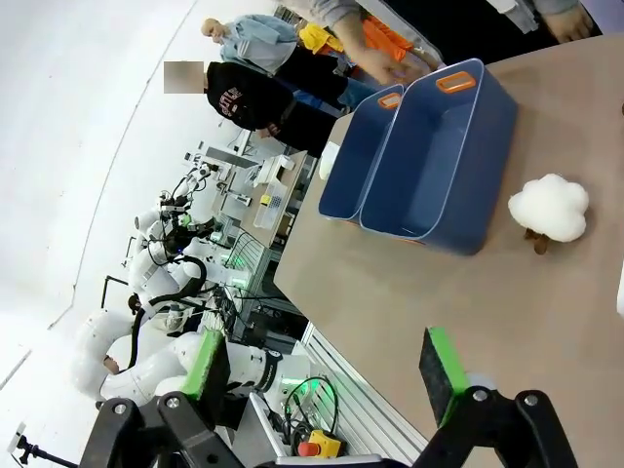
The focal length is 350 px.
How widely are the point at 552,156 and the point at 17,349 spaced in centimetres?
390.8

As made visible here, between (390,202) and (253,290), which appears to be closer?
(390,202)

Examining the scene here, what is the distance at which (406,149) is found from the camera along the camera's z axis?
586 millimetres

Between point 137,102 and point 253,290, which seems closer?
point 253,290

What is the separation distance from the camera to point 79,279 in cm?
340.9

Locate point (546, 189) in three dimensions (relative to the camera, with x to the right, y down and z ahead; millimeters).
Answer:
(251, -54, 323)

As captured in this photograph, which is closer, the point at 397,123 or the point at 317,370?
the point at 397,123

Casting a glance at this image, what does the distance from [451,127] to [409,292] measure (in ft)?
0.960

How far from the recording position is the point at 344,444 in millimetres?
762

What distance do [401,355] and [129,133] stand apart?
12.286 feet

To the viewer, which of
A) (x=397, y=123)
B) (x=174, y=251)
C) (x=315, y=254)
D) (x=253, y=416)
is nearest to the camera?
(x=397, y=123)

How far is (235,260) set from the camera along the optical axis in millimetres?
2590

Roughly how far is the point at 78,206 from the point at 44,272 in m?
0.924

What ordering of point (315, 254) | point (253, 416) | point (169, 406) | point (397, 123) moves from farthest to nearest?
point (253, 416)
point (315, 254)
point (397, 123)
point (169, 406)

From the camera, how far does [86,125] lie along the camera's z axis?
3.139 metres

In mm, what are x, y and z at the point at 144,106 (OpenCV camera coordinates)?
(-1797, -1418, 3298)

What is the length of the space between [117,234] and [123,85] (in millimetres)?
1633

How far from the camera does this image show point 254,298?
2050 millimetres

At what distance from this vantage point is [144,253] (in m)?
1.007

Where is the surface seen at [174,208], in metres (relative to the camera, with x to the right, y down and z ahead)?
(-0.450, -0.103, 1.080)

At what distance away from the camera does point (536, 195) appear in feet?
1.087

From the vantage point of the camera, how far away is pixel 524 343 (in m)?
0.331

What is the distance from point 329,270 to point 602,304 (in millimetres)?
617
